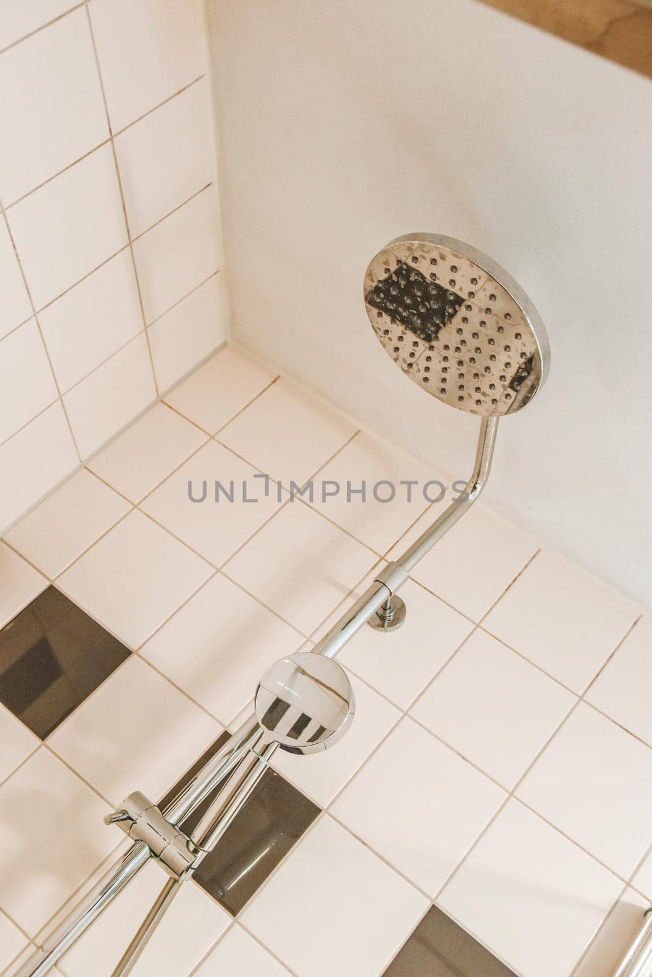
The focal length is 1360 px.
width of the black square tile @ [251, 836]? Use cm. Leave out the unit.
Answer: 15
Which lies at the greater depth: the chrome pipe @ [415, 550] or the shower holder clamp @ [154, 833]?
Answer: chrome pipe
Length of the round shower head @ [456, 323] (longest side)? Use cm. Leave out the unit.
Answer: 20
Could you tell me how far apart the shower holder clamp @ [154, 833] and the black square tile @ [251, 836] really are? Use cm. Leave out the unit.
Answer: 25
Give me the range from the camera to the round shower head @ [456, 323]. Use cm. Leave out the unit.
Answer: 131
